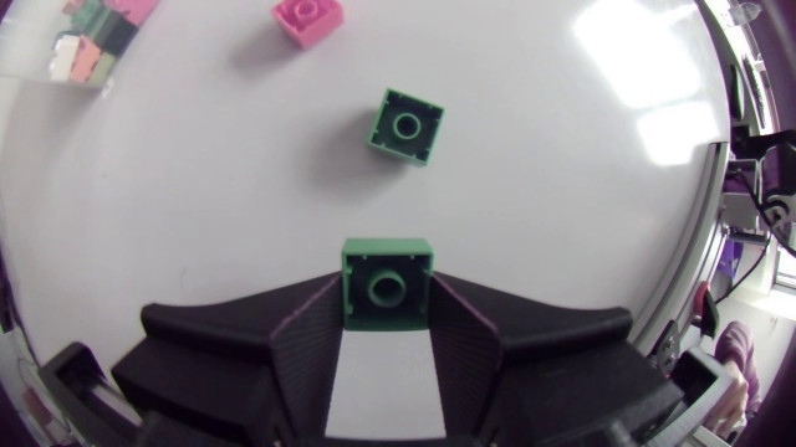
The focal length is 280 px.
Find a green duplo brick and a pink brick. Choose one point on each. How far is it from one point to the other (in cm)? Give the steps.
Green duplo brick: at (407, 122), depth ≈ 13.9 cm
Pink brick: at (307, 18), depth ≈ 13.2 cm
Difference in the image plane ≈ 8.5 cm
Depth difference = 13.9 - 13.2 = 0.7 cm
Total distance = √(difference in the image plane² + depth difference²) = √(8.5² + 0.7²) = 8.5 cm
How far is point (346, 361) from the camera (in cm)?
16.1
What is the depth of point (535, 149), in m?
0.162
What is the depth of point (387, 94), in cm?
13.4
